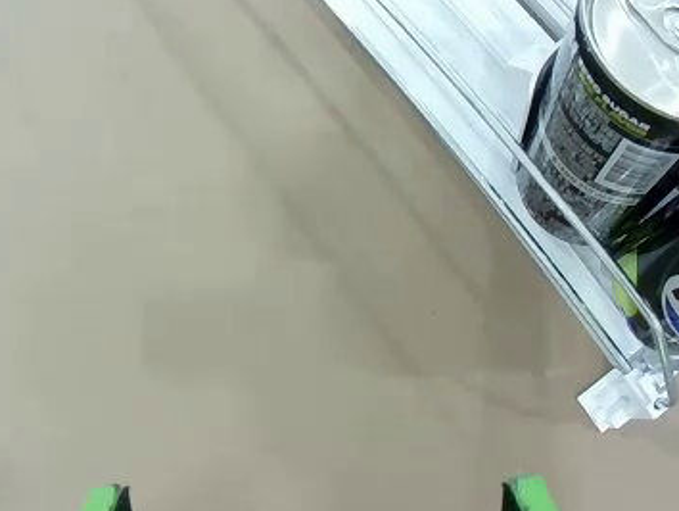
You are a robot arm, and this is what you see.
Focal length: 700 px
I want to know how far the point at (409, 29) is from the camera. Answer in cm.
Answer: 27.8
i need the depth for the point at (89, 110)
Answer in cm.
Answer: 29.5
How far is the point at (365, 10) from me, looking through this camera, in cm?
Answer: 28.6
Estimate the true distance between the point at (139, 381) and the point at (365, 10). Answer in cm.
Answer: 18.2
